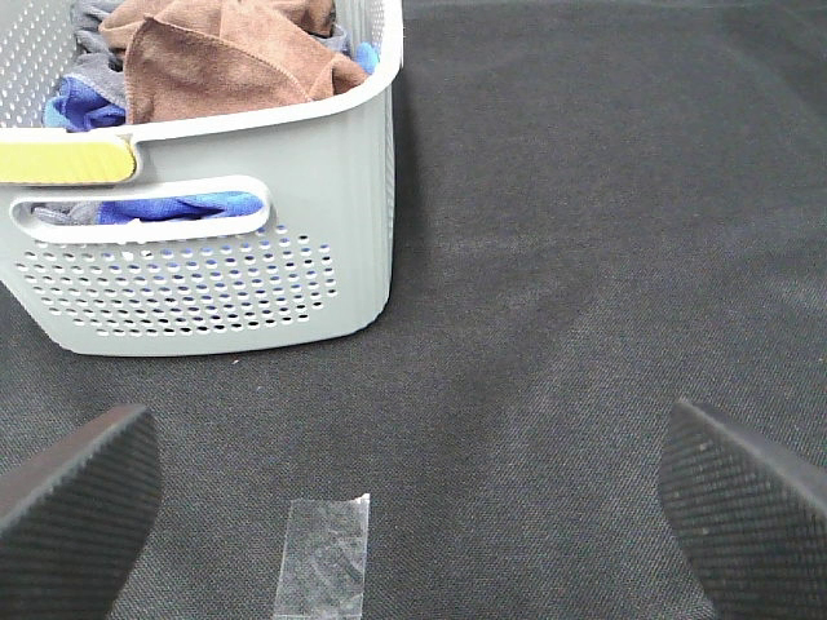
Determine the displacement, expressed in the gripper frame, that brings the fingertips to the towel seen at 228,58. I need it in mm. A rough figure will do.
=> 120 millimetres left, 59 millimetres up and 366 millimetres forward to get there.
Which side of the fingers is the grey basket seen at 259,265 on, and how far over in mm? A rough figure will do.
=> It's 81 millimetres left.
